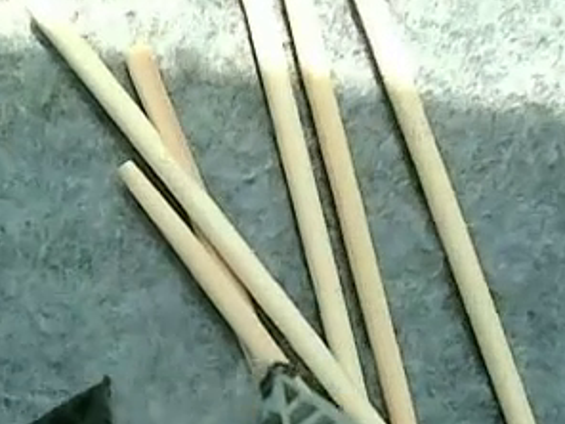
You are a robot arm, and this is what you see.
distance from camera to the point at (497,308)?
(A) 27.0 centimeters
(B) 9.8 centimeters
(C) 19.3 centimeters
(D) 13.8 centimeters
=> (C)
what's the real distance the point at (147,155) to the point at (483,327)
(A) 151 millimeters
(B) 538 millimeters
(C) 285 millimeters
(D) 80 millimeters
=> (D)
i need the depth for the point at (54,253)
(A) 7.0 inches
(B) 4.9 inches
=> (A)
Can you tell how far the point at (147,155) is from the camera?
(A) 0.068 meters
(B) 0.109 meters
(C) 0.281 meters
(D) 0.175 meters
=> (D)
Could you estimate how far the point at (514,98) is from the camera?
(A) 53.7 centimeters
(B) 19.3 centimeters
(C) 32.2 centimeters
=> (B)
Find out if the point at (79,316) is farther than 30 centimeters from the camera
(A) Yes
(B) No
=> (B)
